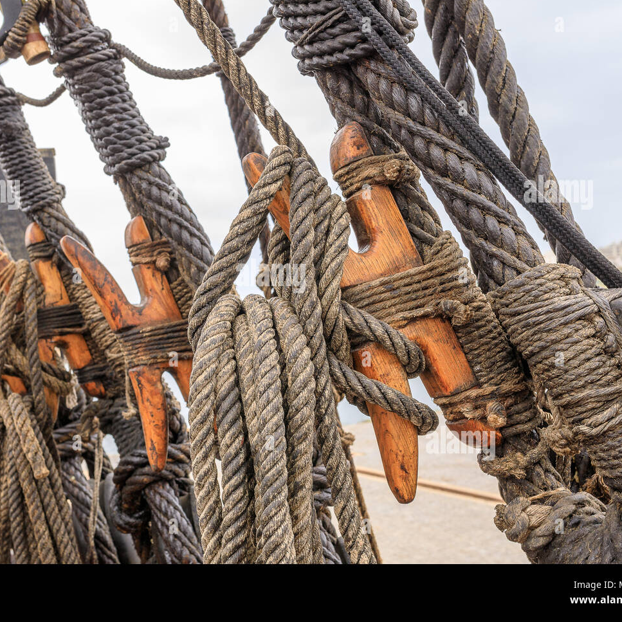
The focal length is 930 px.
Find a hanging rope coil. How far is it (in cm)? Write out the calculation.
Location: (259, 392)
Edge pixels: (269, 558), (289, 150)
Span in pixels = sqrt((289 - 269)^2 + (558 - 150)^2) = 408 px
True span: about 38.4 cm
Depth = focal length * true span / span in pixels = 930 * 38.4 / 408 = 87.5 cm
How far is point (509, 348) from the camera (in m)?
0.993
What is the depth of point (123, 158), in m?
1.307
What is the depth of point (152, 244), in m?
1.305
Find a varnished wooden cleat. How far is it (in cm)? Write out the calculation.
Location: (373, 267)
Edge pixels: (336, 136), (413, 498)
Span in pixels = sqrt((413 - 336)^2 + (498 - 136)^2) = 370 px
True span: about 39.4 cm
Depth = focal length * true span / span in pixels = 930 * 39.4 / 370 = 99.0 cm
